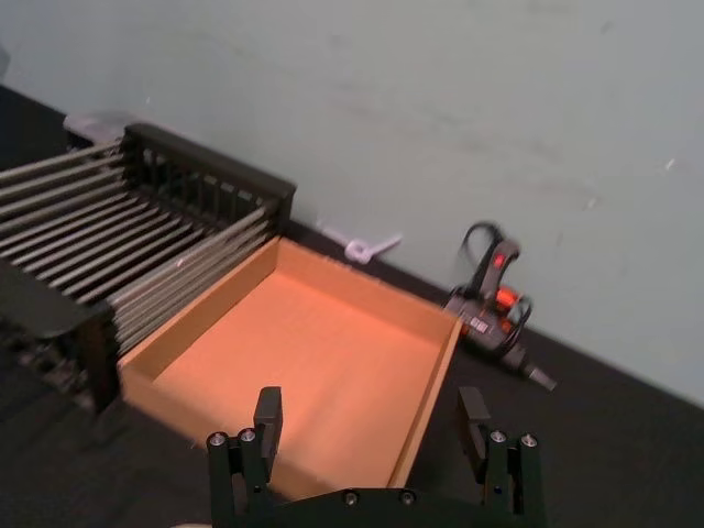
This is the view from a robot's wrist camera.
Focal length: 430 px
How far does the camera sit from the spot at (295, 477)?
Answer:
~25.9cm
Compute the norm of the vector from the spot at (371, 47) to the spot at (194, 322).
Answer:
~30.1cm
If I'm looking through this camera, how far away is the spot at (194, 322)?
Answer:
~34.6cm
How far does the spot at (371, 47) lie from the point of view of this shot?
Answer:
~41.3cm
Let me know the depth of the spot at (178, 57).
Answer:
~52.9cm
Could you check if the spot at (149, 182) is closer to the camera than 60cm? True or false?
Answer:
true
